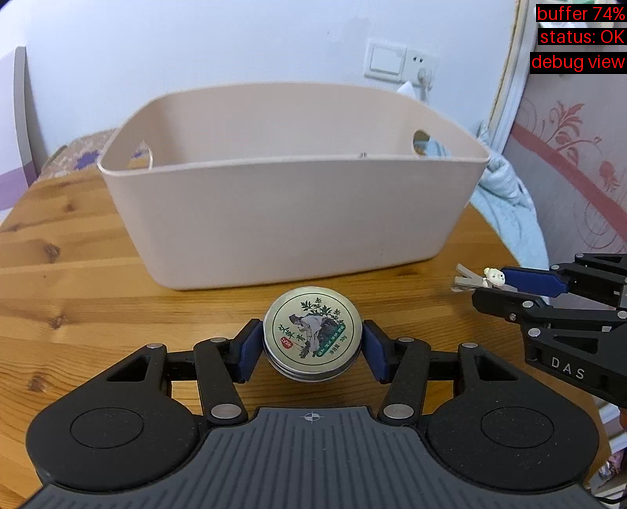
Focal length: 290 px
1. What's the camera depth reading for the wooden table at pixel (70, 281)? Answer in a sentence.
It's about 21.4 cm away.
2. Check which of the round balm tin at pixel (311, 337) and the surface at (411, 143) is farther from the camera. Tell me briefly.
Farther: the surface at (411, 143)
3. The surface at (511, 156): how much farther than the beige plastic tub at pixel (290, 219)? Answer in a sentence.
That's about 44.8 cm.
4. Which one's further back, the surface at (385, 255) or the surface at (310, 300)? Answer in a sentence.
My answer is the surface at (385, 255).
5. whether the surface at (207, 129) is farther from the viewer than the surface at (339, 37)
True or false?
False.
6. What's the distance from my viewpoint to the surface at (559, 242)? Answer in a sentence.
That's 50.1 cm.
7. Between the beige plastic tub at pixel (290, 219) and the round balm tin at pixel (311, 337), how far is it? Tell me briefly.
Roughly 7.4 cm in a straight line.
